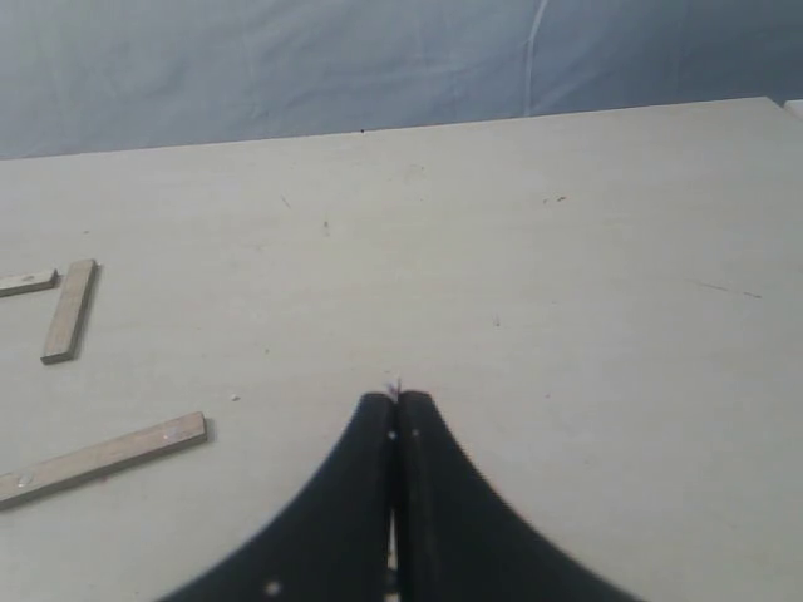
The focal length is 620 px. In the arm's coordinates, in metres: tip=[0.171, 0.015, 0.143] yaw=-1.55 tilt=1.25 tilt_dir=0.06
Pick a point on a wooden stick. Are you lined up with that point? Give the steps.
Wooden stick: at (59, 473)
Spot straight below the gripper: below the image
Offset right in the image ~ -0.195 m
Offset up in the image ~ 0.118 m
Image right, in the arm's axes = (cos(yaw), sin(yaw)) = (cos(-1.55), sin(-1.55)) = (0.021, -1.000)
Image up, in the arm's axes = (-sin(yaw), cos(yaw)) = (1.000, 0.021)
Move = offset right * image right + offset up * image up = -0.195 * (0.021, -1.000) + 0.118 * (1.000, 0.021) = (0.114, 0.197) m
Goal = tip + move = (0.171, 0.015) + (0.114, 0.197) = (0.285, 0.212) m
Distance to move = sqrt(0.114**2 + 0.197**2) = 0.228 m
Lined up (within 0.02 m)? 0.228 >= 0.02, so no
